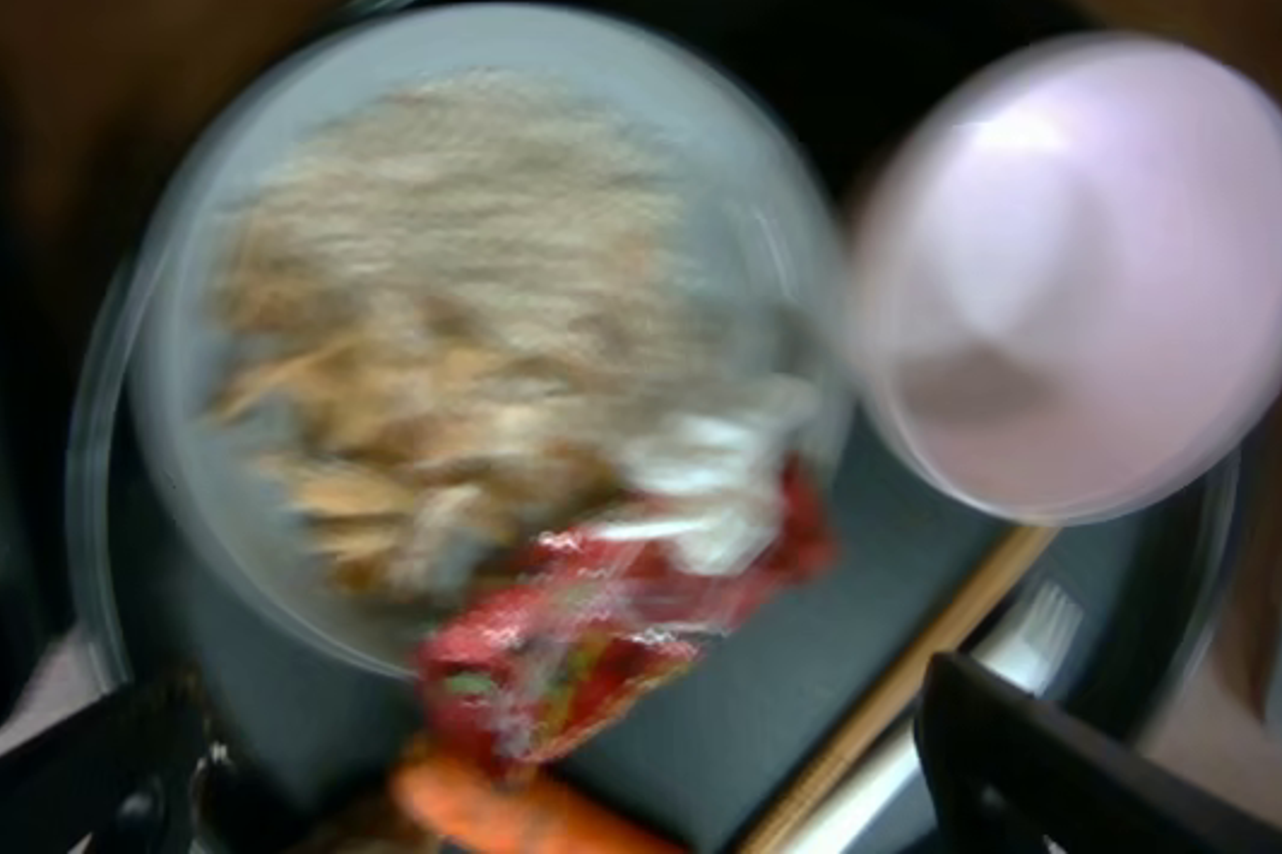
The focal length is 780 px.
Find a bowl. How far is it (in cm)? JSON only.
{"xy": [1088, 263], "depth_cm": 24.2}
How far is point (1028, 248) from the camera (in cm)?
24.1
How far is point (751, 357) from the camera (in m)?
0.237
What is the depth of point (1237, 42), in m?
0.240
